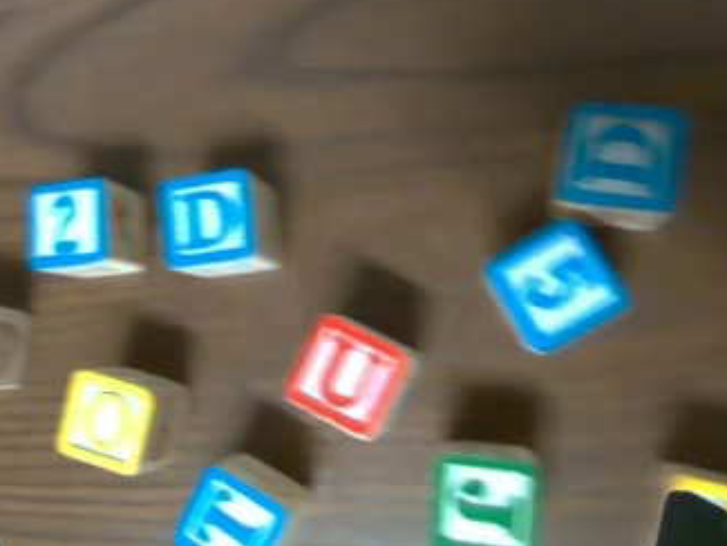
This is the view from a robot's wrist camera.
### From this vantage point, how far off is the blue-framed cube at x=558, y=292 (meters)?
0.209 meters or so.

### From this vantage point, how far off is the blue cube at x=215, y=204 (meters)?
0.237 meters or so.

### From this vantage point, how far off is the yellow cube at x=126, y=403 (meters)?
0.242 meters or so.

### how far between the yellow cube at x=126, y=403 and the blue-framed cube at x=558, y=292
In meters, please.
Around 0.141 meters.

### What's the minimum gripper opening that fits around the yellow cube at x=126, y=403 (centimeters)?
Just about 3.9 centimeters.

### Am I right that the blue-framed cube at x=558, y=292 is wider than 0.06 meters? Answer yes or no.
no

